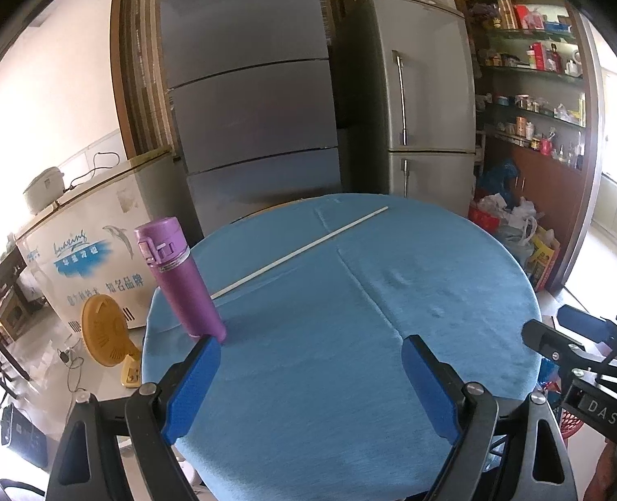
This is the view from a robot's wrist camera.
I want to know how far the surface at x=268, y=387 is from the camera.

It's about 29.3 centimeters away.

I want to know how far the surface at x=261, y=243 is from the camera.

It's about 63.1 centimeters away.

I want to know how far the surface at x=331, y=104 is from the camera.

It's about 76.6 centimeters away.

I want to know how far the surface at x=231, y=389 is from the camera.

It's about 29.1 centimeters away.

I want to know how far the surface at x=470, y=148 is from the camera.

It's about 95.9 centimeters away.

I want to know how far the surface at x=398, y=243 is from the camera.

It's about 55.6 centimeters away.

